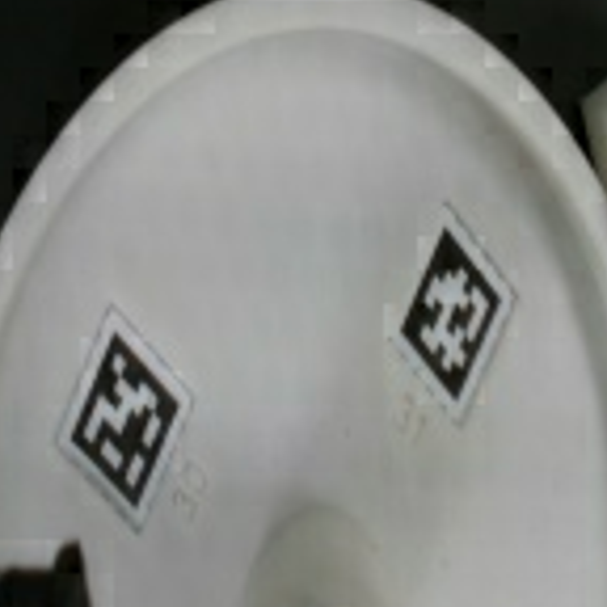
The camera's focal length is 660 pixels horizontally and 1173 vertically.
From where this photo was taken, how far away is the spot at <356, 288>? 7.0 inches
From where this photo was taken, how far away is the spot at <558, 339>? 7.2 inches
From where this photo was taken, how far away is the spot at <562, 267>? 7.0 inches
